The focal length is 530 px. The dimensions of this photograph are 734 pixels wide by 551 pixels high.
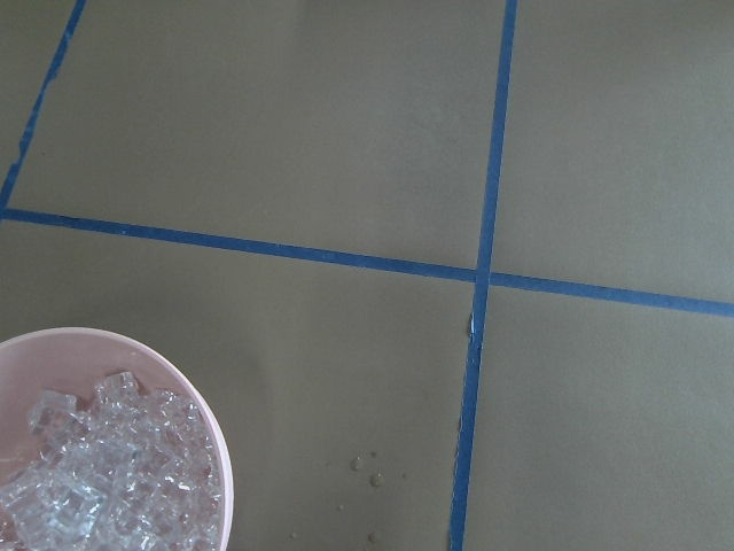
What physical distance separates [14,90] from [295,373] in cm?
36.9

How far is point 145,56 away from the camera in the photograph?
481 mm

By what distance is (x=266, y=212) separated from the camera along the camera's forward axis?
431 millimetres

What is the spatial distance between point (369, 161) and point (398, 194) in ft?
0.126

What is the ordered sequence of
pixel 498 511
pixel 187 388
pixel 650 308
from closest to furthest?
pixel 187 388, pixel 498 511, pixel 650 308

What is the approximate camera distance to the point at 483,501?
0.361 meters

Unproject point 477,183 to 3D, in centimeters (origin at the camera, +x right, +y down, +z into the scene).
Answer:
(8.8, -7.3, 42.9)

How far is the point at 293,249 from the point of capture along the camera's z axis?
1.378 feet

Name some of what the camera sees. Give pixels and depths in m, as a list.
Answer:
- ice (103,482): 0.331 m

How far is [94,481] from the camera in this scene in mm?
331

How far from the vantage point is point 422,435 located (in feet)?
1.232

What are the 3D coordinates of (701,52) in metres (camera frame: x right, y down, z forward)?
(0.286, -0.190, 0.454)

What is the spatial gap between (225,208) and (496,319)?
23.3 cm

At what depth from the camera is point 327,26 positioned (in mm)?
481

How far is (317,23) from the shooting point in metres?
0.482

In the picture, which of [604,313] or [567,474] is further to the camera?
[604,313]

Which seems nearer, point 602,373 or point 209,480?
point 209,480

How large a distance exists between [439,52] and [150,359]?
34.7 cm
